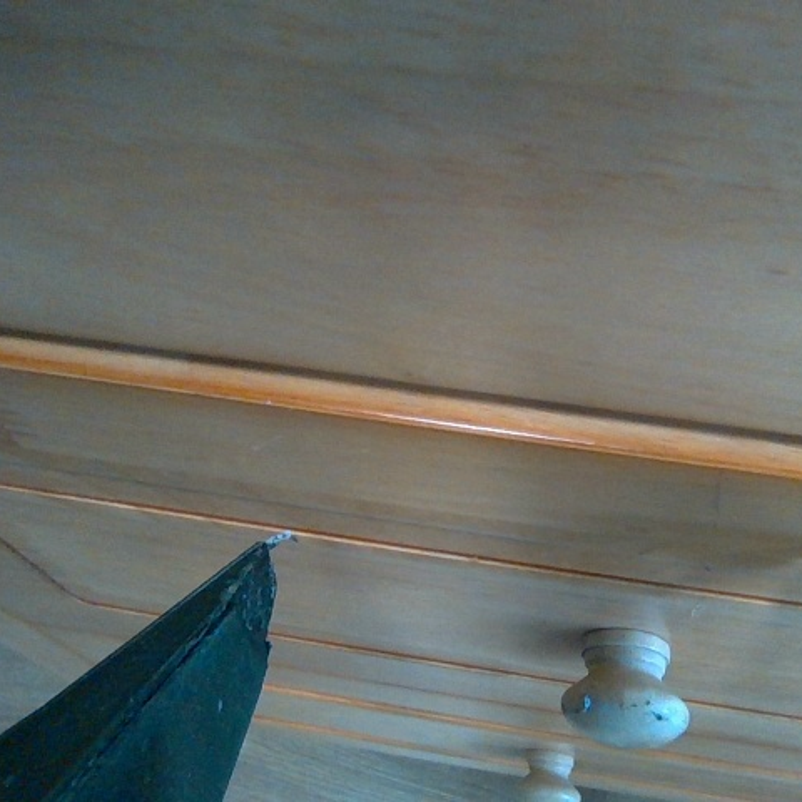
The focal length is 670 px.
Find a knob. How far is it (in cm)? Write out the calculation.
Position in the image: (624, 692)
Edge pixels: (624, 629), (624, 747)
Size in pixels = 747 - 629 = 118 px
Real size ~ 2.2 cm
Distance = focal length * real size / size in pixels = 670 * 2.2 / 118 = 12.5 cm
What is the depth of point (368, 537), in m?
0.12
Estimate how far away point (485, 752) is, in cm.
26.7
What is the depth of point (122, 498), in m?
0.12
